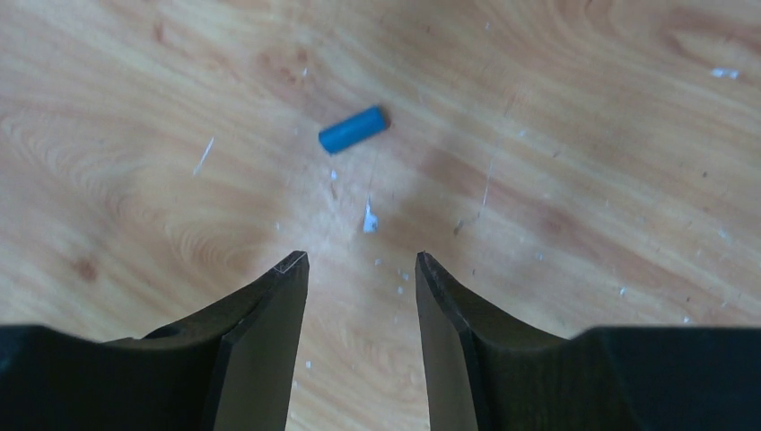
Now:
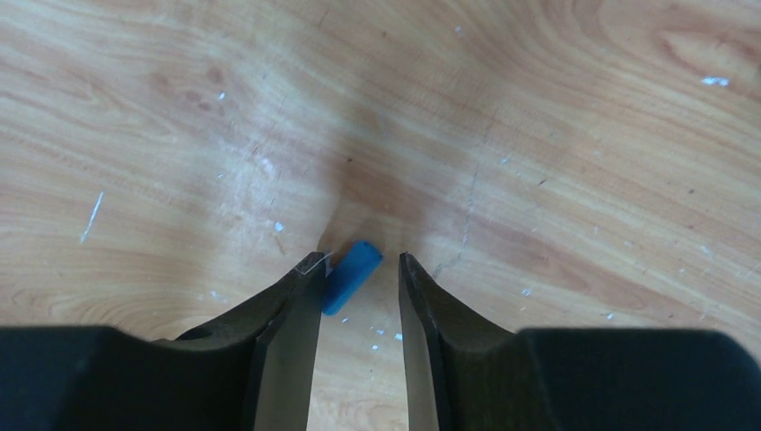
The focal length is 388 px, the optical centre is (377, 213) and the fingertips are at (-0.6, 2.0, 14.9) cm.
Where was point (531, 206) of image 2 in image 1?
[546, 176]
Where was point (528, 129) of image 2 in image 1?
[543, 108]
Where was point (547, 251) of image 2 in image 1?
[559, 219]
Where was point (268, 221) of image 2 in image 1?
[326, 169]
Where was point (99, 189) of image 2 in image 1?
[211, 136]
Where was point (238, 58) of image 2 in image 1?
[319, 45]
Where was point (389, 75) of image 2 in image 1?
[429, 61]
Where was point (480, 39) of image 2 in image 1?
[505, 34]
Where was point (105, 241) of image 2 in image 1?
[209, 176]
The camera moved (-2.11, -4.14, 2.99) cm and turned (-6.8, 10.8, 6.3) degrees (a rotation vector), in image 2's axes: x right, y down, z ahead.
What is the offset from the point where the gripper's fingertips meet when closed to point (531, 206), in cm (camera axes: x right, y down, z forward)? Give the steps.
In image 1: (546, 176)
Lens distortion: small
With the camera's turn undone = (546, 176) rotated by (6.8, -10.8, -6.3) degrees = (460, 119)
Disparity in y = 119 - 206 = -87 px
Pixels from centre = 119 - 213 = -94 px
Depth = (focal length * move down - pixels from centre * move ahead) / disparity = (388 * (-4.14) - (-94) * 2.99) / (-87) = (-1606.32 - (-281.06)) / (-87) = -1325.26 / (-87) = 15.2 cm
Right of the camera = (x - centre x) * depth / focal length = (531 - 377) * 15.2 / 388 = 6.0 cm
Down from the camera = (y - centre y) * depth / focal length = (206 - 213) * 15.2 / 388 = -0.3 cm
Offset = (right, down, depth) - fingertips = (6.0, -0.3, 15.2) - (-0.6, 2.0, 14.9) = (6.6, -2.3, 0.3) cm
Between the fingers? no
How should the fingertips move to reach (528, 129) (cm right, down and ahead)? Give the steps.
In image 1: (543, 108)
Lens distortion: small
With the camera's turn undone = (543, 108) rotated by (6.8, -10.8, -6.3) degrees = (453, 51)
Disparity in y = 51 - 129 = -78 px
Pixels from centre = 51 - 213 = -162 px
Depth = (focal length * move down - pixels from centre * move ahead) / disparity = (388 * (-4.14) - (-162) * 2.99) / (-78) = (-1606.32 - (-484.38)) / (-78) = -1121.94 / (-78) = 14.4 cm
Right of the camera = (x - centre x) * depth / focal length = (528 - 377) * 14.4 / 388 = 5.6 cm
Down from the camera = (y - centre y) * depth / focal length = (129 - 213) * 14.4 / 388 = -3.1 cm
Offset = (right, down, depth) - fingertips = (5.6, -3.1, 14.4) - (-0.6, 2.0, 14.9) = (6.2, -5.1, -0.5) cm
Between the fingers? no
